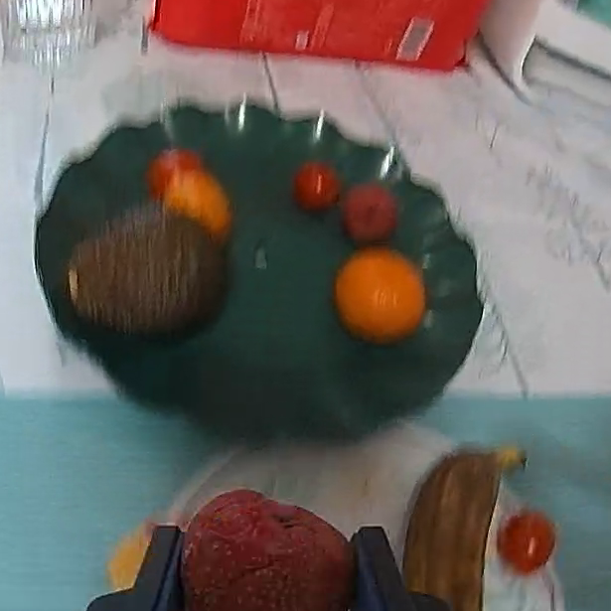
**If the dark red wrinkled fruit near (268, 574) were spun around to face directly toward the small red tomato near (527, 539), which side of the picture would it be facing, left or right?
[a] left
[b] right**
b

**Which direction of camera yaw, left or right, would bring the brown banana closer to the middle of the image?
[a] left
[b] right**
b

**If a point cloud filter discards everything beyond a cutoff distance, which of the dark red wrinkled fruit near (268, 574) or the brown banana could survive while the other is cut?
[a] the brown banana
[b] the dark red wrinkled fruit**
b

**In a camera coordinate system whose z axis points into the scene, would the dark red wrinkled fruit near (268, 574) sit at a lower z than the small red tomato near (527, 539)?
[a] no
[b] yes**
b

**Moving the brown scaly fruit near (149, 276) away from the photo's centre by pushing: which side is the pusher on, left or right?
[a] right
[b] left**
a

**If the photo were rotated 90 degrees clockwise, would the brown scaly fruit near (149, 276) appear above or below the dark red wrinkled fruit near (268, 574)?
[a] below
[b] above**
b

